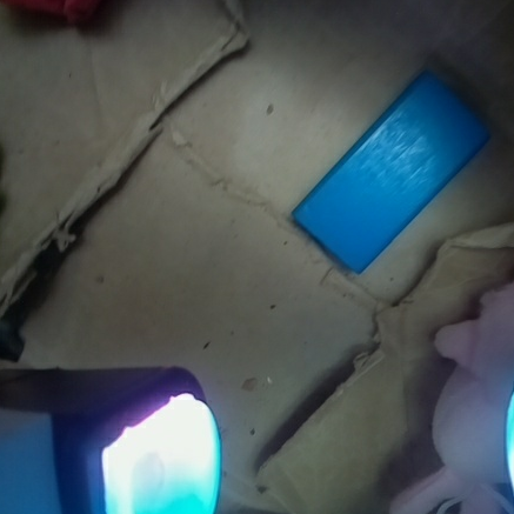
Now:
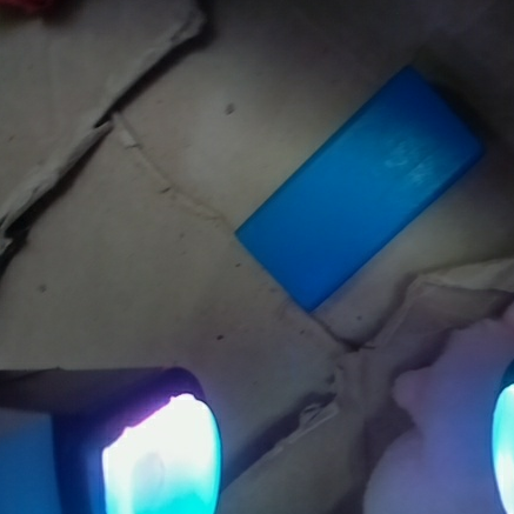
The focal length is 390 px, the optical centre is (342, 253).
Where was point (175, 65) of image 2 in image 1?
[218, 72]
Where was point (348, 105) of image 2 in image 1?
[371, 103]
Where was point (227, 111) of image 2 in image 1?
[268, 111]
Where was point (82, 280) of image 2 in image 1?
[141, 268]
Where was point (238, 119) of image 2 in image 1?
[277, 117]
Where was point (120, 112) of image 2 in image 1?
[169, 115]
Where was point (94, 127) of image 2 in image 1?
[150, 129]
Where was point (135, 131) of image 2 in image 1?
[184, 131]
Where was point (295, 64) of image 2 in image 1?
[325, 69]
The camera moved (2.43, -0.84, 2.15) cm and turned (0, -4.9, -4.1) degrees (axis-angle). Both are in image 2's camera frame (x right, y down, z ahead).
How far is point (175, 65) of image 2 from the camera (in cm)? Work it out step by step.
Same point in image 1: (218, 72)
Lens distortion: too large to triangulate
Depth by eye ≈ 11.8 cm
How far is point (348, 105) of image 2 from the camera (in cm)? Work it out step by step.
Same point in image 1: (371, 103)
Lens distortion: small
Without the rotation = (371, 103) rotated by (0, 4.9, 4.1) degrees = (416, 105)
Shift in x = 416 − 348 = 68 px
Pixels from centre = 416 − 342 = 74 px
Depth = (focal length × move right − pixels from centre × move ahead) ÷ shift = (390 × 2.43 − 74 × 2.15) ÷ 68 = (947.7 − 159.1) ÷ 68 = 788.6 ÷ 68 = 11.6 cm
